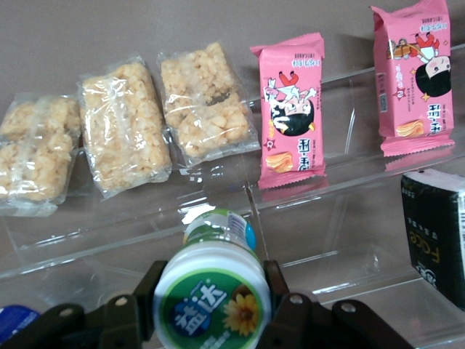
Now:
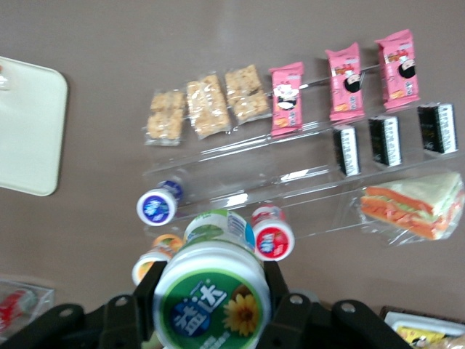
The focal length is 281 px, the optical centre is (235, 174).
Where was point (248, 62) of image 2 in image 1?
[206, 41]
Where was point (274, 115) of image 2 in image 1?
[264, 146]
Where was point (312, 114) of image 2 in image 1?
[336, 145]
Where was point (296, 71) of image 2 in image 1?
[312, 50]
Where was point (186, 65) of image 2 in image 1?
[84, 46]
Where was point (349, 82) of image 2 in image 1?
[430, 73]
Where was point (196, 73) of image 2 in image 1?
[102, 60]
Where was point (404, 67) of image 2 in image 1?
out of view
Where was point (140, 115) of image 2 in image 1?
out of view
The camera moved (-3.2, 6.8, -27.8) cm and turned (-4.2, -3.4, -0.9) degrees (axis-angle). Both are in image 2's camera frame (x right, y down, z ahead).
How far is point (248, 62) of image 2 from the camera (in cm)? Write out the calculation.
In image 1: (206, 41)
Lens distortion: small
Corrected for the turn = (206, 41) rotated by (4.2, 3.4, 0.9) degrees = (224, 15)
Shift in y = 15 - 62 = -47 px
Pixels from centre = 15 - 174 = -159 px
Depth = (focal length × move down - pixels from centre × move ahead) / shift = (281 × 6.8 - (-159) × (-27.8)) / (-47) = (1910.8 - 4420.2) / (-47) = -2509.4 / (-47) = 53.4 cm
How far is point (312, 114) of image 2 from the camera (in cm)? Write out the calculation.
In image 1: (336, 145)
Lens distortion: small
Corrected for the turn = (336, 145) rotated by (4.2, 3.4, 0.9) degrees = (357, 125)
Shift in x = 357 - 312 = 45 px
Pixels from centre = 357 - 235 = 122 px
Depth = (focal length × move right - pixels from centre × move ahead) / shift = (281 × (-3.2) - 122 × (-27.8)) / 45 = (-899.2 - (-3391.6)) / 45 = 2492.4 / 45 = 55.4 cm
